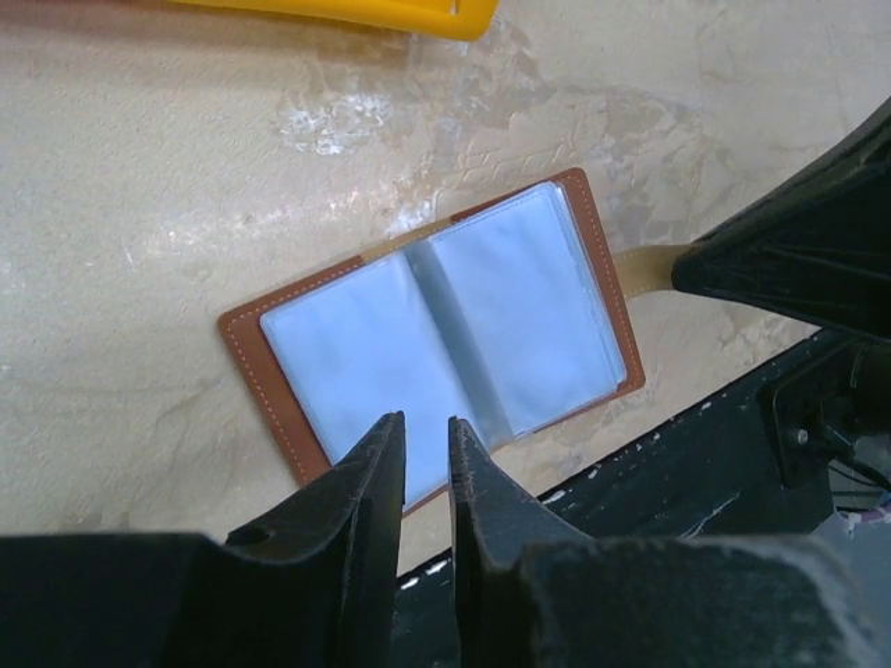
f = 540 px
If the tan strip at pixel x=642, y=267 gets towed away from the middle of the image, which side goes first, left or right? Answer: Right
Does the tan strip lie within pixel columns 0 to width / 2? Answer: No
